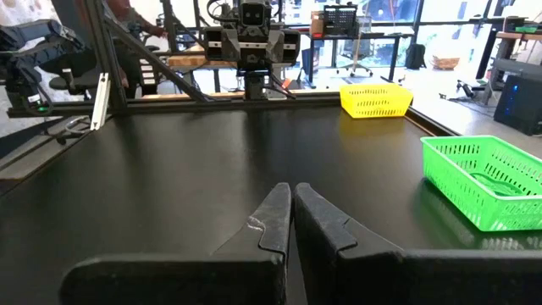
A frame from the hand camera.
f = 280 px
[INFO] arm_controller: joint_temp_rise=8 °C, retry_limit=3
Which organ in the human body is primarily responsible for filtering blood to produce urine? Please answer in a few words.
The kidney
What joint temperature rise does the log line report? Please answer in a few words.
8 °C
What's the z-distance of the surface at (42,179) from the camera? Reply in plain English.
Maybe 0.435 m.
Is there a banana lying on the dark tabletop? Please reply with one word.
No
depth check: the surface at (309,198) vs the surface at (129,113), which is farther
Reply in plain English.
The farther one is the surface at (129,113).
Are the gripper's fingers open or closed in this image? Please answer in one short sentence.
The gripper's fingers are closed.
distance from camera to the yellow basket at (376,101)? Reply in plain English.
It's about 0.655 m away.
Can you tell me which is farther away, the surface at (19,293) or the surface at (194,97)? Reply in plain English.
The surface at (194,97), by depth.
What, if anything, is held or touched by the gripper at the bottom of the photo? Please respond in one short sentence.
The gripper is not holding or touching any object.
